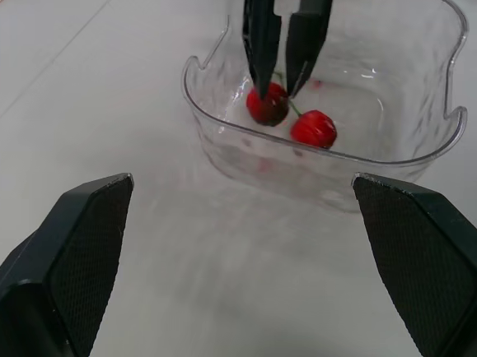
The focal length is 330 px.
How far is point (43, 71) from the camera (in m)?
0.319
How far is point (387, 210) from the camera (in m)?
0.083
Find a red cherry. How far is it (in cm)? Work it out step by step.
Pixel: (315, 128)
Opposite edges: (295, 123), (336, 133)
Apparent span = sqrt((336 - 295)**2 + (133 - 123)**2) = 42 px
Real span ~ 2.9 cm
Depth = focal length * real span / apparent span = 330 * 2.9 / 42 = 22.8 cm
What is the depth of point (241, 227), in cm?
21.3
